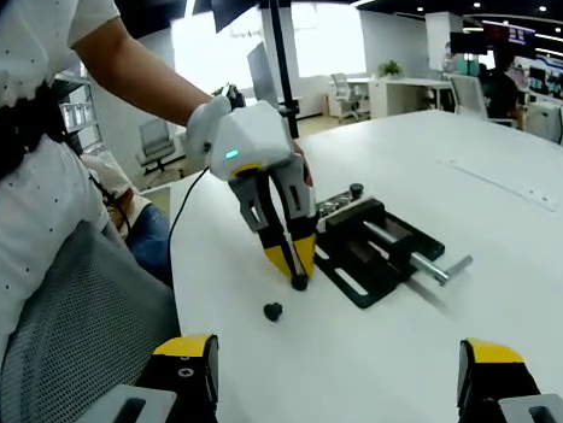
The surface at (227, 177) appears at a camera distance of 0.236 m.
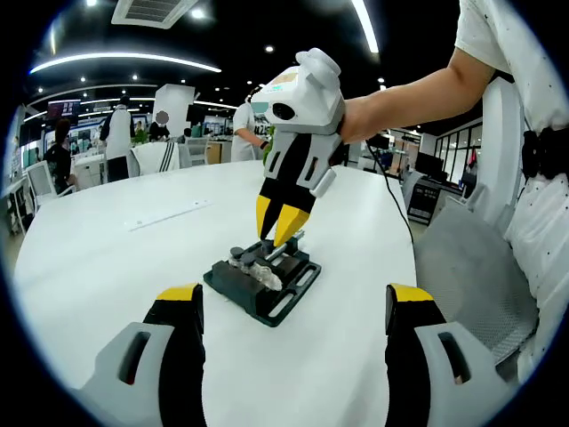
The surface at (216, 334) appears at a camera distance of 0.172 m.
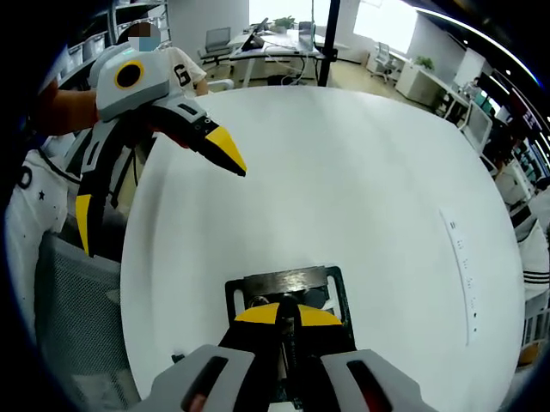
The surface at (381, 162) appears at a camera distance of 0.309 m.
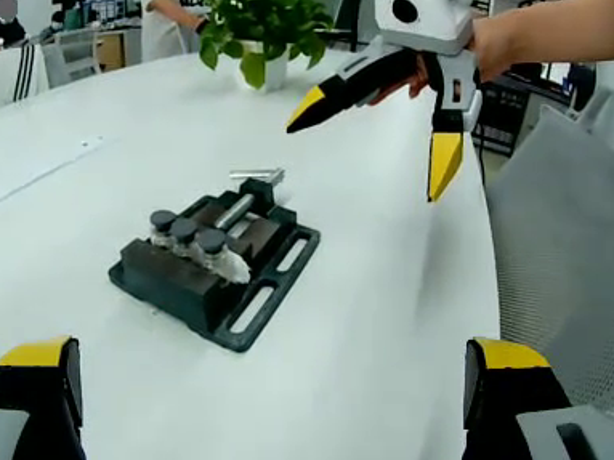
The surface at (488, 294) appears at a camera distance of 0.290 m.
